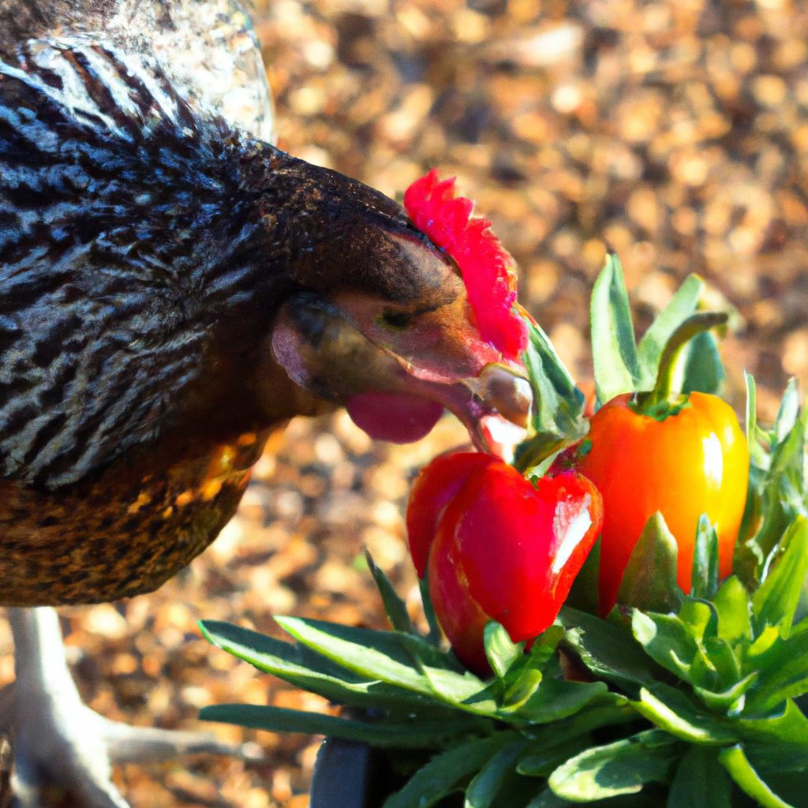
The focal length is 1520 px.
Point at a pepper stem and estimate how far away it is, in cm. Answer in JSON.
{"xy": [675, 355], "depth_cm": 36.1}
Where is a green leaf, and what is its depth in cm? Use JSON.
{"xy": [345, 727], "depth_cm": 36.8}
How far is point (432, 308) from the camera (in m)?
0.326
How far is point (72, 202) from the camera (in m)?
0.333
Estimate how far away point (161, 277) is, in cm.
33.6
